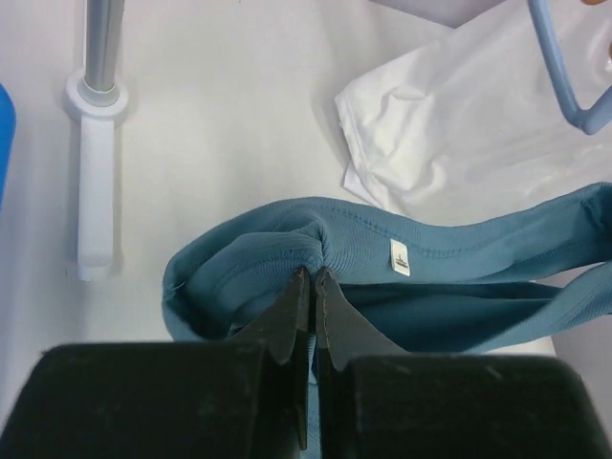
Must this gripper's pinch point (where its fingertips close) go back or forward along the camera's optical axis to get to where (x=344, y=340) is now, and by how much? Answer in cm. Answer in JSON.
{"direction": "back", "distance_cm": 7.1}

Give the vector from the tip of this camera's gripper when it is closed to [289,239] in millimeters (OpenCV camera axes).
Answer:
(-10, -15, 0)

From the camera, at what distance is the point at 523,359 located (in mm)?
33

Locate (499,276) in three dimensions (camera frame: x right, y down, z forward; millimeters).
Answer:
(109, 27, 215)

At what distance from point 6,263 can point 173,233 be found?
0.469 ft

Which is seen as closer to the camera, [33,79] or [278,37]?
[33,79]

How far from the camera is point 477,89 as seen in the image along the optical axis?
18.40 inches

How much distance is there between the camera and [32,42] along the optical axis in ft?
1.219

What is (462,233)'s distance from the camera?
20.2 centimetres

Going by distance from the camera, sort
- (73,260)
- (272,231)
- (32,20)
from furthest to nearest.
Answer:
(32,20)
(73,260)
(272,231)

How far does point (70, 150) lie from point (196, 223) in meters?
0.140

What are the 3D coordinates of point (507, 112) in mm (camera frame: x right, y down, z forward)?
(242, -145, 457)

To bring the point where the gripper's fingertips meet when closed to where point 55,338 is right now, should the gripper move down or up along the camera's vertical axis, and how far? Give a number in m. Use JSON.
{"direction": "down", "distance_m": 0.077}

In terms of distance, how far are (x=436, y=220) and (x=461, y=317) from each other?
1.148ft

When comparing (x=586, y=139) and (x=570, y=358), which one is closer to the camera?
(x=586, y=139)

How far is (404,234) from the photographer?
0.184 meters

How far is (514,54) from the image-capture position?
16.90 inches

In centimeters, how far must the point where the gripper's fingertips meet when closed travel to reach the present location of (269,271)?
1.8

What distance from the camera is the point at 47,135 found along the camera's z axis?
0.358 metres

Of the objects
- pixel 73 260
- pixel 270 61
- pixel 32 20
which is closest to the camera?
pixel 73 260

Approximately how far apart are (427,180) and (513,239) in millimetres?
327

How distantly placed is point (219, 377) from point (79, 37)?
19.06 inches

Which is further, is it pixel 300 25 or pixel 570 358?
pixel 570 358

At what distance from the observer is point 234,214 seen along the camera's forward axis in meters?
0.438

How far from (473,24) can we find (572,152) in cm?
19.2

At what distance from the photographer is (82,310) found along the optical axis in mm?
340

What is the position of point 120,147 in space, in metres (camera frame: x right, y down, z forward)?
(-0.200, -0.087, 0.391)
